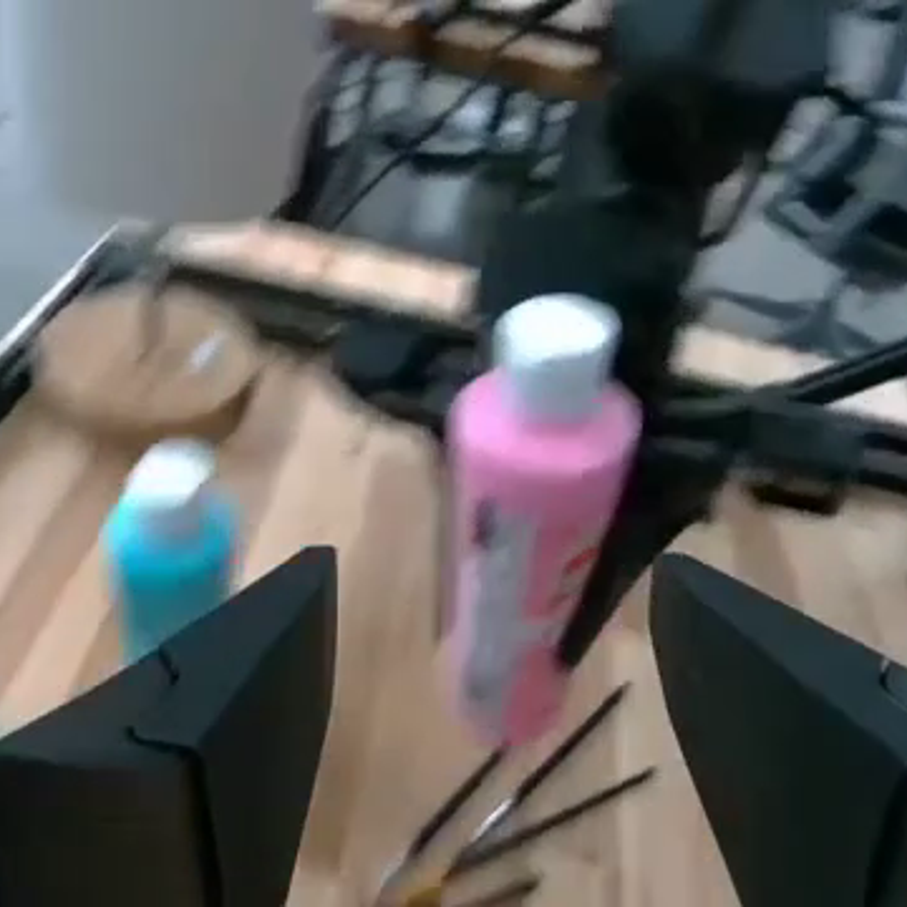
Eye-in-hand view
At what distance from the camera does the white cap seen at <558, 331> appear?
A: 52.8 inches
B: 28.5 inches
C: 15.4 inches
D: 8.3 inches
D
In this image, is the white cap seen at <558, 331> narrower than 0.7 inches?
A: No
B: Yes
A
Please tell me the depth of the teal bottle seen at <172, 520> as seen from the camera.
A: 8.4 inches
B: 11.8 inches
B
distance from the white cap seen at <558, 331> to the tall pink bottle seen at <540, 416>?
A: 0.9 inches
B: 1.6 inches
A
